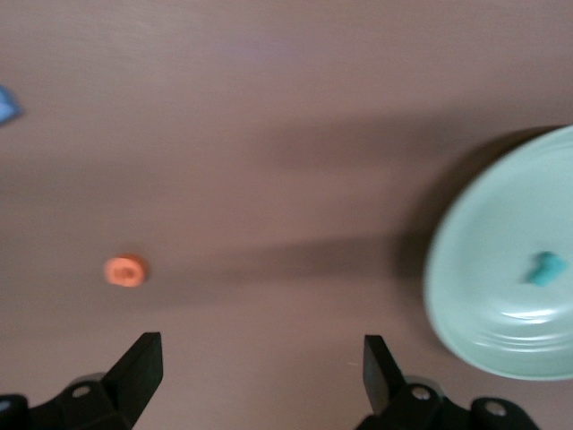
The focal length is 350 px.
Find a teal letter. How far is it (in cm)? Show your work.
Position in the image: (543, 269)
Edges: (538, 285), (554, 253)
Size in pixels = sqrt((554 - 538)^2 + (285 - 253)^2) = 36 px
Actual size: about 2.6 cm
Distance from the camera = focal length * actual size / size in pixels = 350 * 2.6 / 36 = 25.3 cm
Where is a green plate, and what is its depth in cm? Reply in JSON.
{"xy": [488, 296], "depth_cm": 26.4}
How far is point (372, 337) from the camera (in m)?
0.14
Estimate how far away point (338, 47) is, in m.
0.21
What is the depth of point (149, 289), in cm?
27.5
